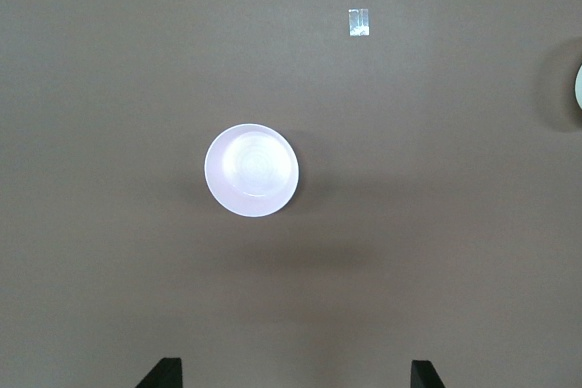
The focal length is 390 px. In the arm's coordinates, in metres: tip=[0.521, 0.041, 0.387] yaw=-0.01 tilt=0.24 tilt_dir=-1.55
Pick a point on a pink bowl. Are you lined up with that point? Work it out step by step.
Pink bowl: pixel (251, 171)
Going straight down, the gripper lands at: (313, 171)
Error right in the image ≈ -0.085 m
Error up in the image ≈ 0.004 m
Image right, in the arm's axes = (cos(yaw), sin(yaw)) = (cos(-0.01), sin(-0.01)) = (1.000, -0.010)
Image up, in the arm's axes = (-sin(yaw), cos(yaw)) = (0.010, 1.000)
Move = error right × image right + error up × image up = -0.085 × (1.000, -0.010) + 0.004 × (0.010, 1.000) = (-0.085, 0.005) m
Goal = tip + move = (0.521, 0.041) + (-0.085, 0.005) = (0.436, 0.046) m
Distance to move = √((-0.085)² + 0.005²) = 0.085 m
Lined up (within 0.02 m)? 0.085 ≥ 0.02, so no
